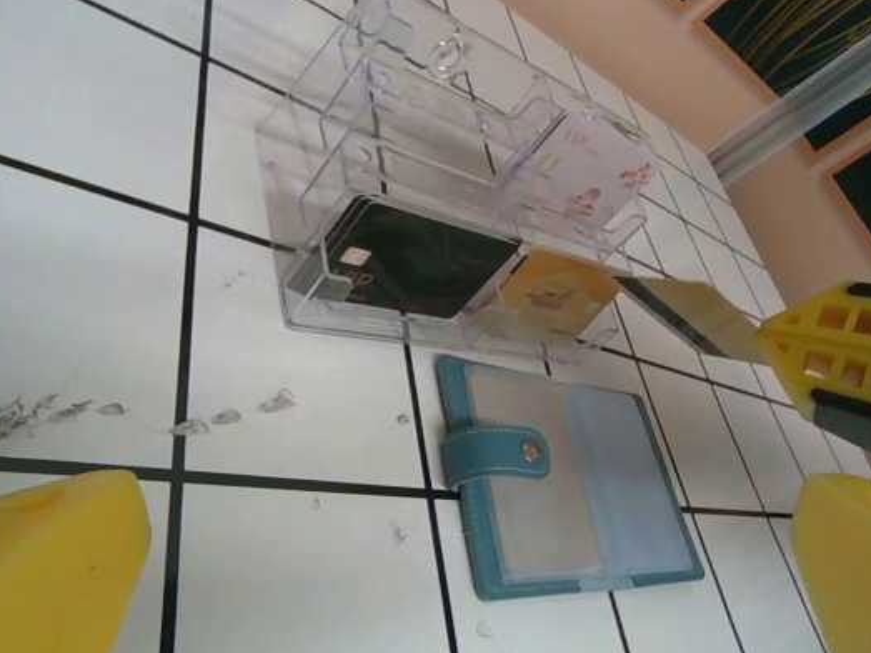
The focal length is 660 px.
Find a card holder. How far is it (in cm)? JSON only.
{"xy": [572, 480], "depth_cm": 30.7}
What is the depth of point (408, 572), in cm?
23.4
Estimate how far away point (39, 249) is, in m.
0.21
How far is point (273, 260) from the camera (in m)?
0.27
